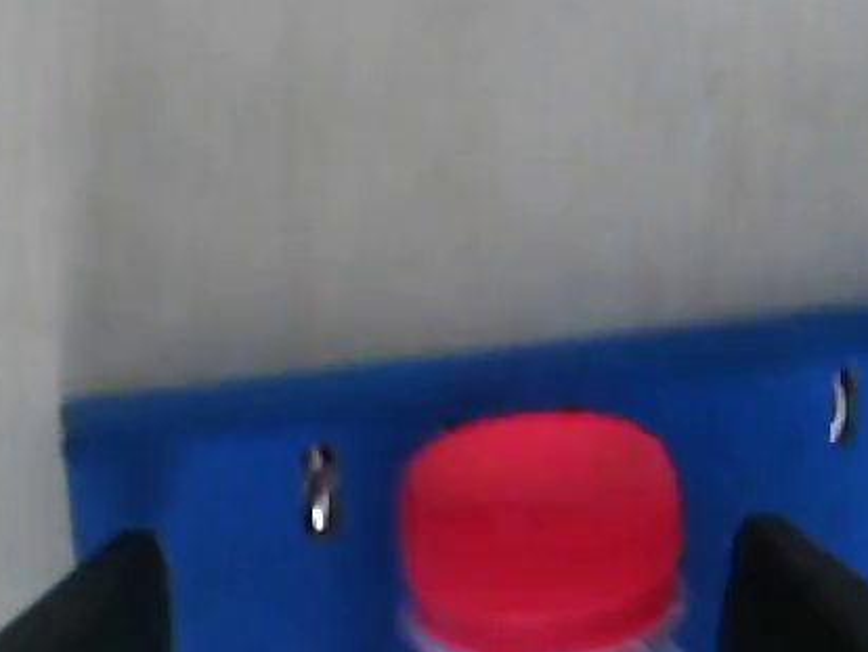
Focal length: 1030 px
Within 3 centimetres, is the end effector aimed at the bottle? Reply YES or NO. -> YES
